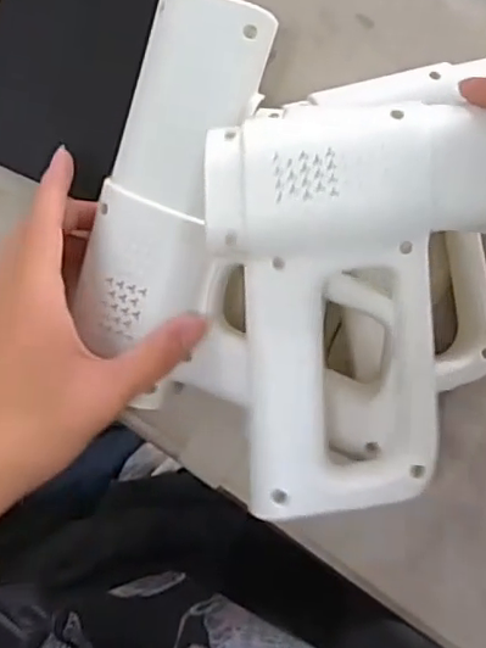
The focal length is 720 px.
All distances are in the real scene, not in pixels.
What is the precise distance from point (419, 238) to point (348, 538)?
0.651ft

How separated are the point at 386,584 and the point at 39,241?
0.277m

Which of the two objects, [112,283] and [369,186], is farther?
[112,283]

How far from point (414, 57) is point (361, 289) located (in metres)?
0.158

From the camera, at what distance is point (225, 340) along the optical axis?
373 mm

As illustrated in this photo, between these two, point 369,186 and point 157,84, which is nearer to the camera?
point 369,186

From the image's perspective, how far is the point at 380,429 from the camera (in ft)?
1.153

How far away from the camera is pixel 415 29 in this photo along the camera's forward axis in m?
0.403

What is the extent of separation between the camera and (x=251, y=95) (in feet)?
1.149

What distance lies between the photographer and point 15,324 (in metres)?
0.325

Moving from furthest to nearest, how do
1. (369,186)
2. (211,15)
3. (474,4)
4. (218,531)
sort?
(218,531), (474,4), (211,15), (369,186)

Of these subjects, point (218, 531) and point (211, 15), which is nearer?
point (211, 15)

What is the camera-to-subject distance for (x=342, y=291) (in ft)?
1.140

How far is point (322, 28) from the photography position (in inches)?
15.96

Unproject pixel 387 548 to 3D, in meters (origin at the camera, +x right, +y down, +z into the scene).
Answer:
(0.086, 0.132, 0.431)

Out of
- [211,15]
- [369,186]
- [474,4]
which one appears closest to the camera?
[369,186]

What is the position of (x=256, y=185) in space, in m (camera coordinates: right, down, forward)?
(0.006, -0.061, 0.312)

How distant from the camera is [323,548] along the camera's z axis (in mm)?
428

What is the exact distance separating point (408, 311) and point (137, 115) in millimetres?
170

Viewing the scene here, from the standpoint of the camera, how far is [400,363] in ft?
1.099

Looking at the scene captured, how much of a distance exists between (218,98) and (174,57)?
0.032 meters

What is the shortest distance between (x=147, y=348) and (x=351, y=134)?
138mm

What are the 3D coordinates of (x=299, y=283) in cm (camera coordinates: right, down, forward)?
(2.6, -1.9, 32.9)
